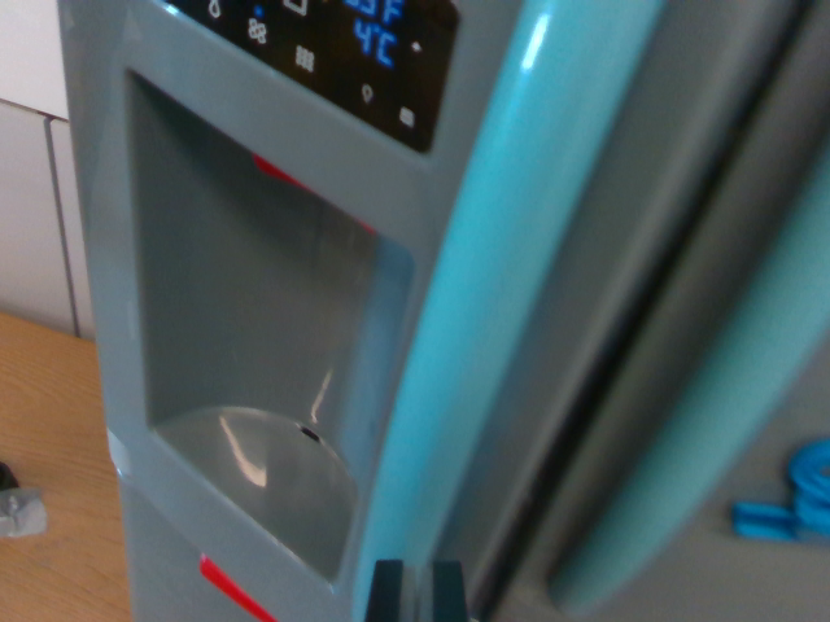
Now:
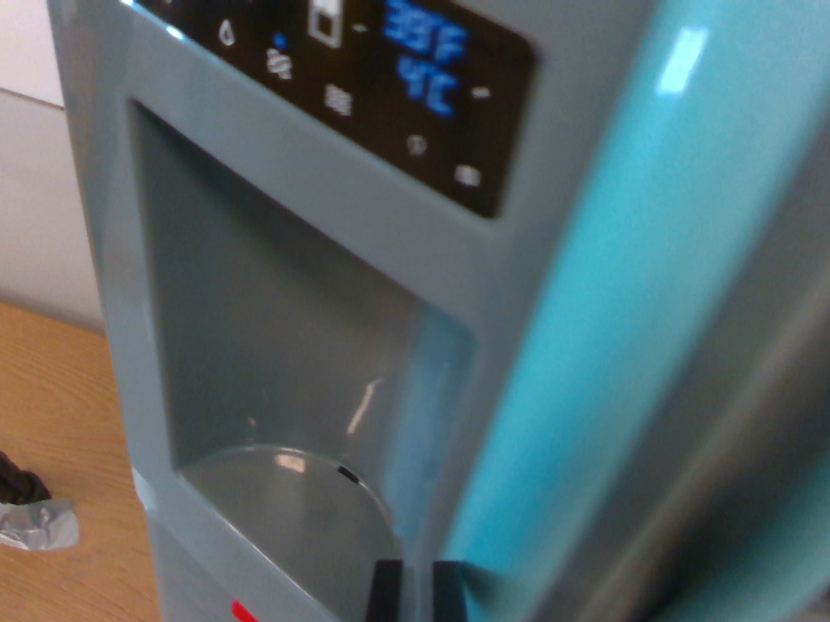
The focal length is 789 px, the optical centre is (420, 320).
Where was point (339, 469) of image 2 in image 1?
[301, 429]
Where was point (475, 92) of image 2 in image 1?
[414, 46]
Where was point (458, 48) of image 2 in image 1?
[397, 11]
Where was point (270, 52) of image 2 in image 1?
[250, 21]
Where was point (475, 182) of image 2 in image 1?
[411, 122]
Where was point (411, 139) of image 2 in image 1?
[364, 88]
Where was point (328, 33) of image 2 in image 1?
[299, 3]
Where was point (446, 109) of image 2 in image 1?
[390, 62]
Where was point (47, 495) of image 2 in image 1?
[16, 485]
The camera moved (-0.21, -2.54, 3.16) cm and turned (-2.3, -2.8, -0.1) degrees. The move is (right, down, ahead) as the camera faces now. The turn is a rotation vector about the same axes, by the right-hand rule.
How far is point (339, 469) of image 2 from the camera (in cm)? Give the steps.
Match in image 1: (301, 429)
Lens distortion: small
With the camera's turn undone = (301, 429) rotated by (2.3, 2.8, 0.1) degrees = (340, 396)
Shift in y = 396 − 469 = -73 px
Pixels from centre = 396 − 320 = 76 px
Depth = (focal length × move down − pixels from centre × move ahead) ÷ shift = (789 × (-2.54) − 76 × 3.16) ÷ (-73) = (-2004.06 − 240.16) ÷ (-73) = -2244.22 ÷ (-73) = 30.7 cm
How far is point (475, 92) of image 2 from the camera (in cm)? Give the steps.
Match in image 1: (414, 46)
Lens distortion: small
With the camera's turn undone = (414, 46) rotated by (2.3, 2.8, 0.1) degrees = (453, 10)
Shift in y = 10 − 92 = -82 px
Pixels from centre = 10 − 320 = -310 px
Depth = (focal length × move down − pixels from centre × move ahead) ÷ shift = (789 × (-2.54) − (-310) × 3.16) ÷ (-82) = (-2004.06 − (-979.6)) ÷ (-82) = -1024.46 ÷ (-82) = 12.5 cm
